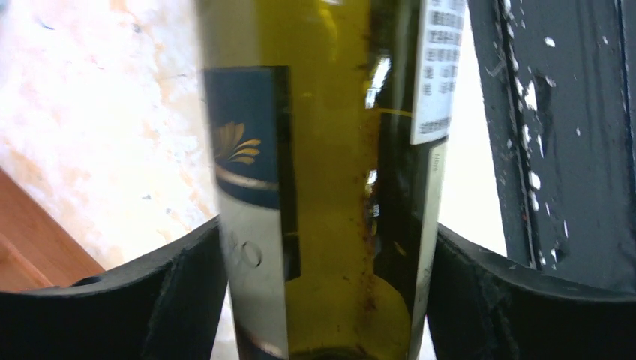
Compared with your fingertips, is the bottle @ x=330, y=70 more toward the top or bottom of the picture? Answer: The bottle @ x=330, y=70 is closer to the top edge than the fingertips.
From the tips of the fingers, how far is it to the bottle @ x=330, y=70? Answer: Something like 9.1 centimetres.
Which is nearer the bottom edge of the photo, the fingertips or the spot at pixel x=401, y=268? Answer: The spot at pixel x=401, y=268 is nearer the bottom of the photo than the fingertips.
